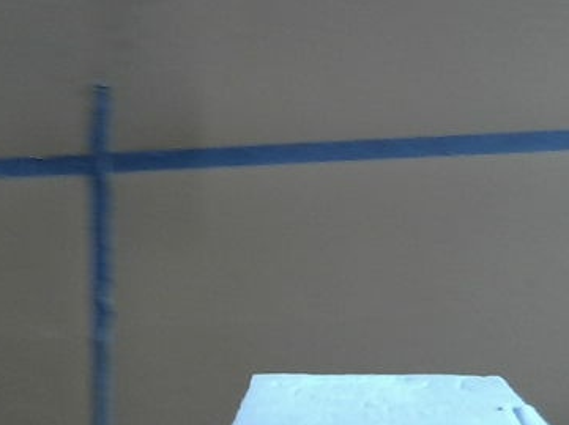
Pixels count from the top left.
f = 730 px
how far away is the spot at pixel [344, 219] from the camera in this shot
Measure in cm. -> 34.3 cm
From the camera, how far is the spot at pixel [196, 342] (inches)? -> 13.9 in
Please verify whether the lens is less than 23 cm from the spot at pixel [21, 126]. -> nope
